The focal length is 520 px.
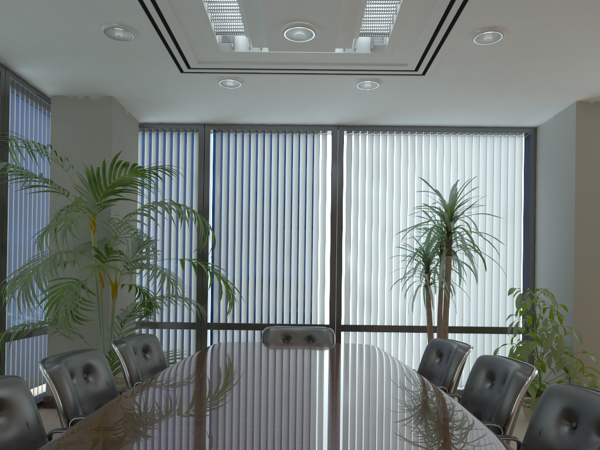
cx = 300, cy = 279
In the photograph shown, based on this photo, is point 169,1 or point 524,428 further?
point 524,428

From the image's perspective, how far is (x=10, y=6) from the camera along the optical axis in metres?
3.39

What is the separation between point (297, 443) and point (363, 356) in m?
1.99

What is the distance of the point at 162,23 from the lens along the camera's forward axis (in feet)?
11.7

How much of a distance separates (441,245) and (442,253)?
85 mm

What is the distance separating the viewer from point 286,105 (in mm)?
5232

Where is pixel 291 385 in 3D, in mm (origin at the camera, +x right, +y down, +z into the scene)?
(-41, 515, 2515)

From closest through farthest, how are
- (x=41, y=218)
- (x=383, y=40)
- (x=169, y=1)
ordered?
(x=169, y=1) → (x=383, y=40) → (x=41, y=218)

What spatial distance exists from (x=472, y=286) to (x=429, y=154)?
5.24 feet

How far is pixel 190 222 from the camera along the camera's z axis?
6018 mm

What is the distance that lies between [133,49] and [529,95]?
355cm

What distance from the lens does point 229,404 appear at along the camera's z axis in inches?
83.3

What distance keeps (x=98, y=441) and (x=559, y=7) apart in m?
3.64

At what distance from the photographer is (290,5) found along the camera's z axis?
2991 millimetres

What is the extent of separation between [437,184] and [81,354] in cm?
446

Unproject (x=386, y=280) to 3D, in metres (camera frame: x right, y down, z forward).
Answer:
(1.00, 0.01, 5.97)

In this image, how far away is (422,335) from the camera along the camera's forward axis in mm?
5953

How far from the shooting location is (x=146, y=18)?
11.5ft

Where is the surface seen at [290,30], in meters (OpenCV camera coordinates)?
(-0.06, -1.56, 3.23)

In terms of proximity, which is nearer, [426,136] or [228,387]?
[228,387]

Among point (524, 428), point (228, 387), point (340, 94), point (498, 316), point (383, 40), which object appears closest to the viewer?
point (228, 387)

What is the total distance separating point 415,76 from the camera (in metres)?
4.41

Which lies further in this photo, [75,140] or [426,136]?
[426,136]
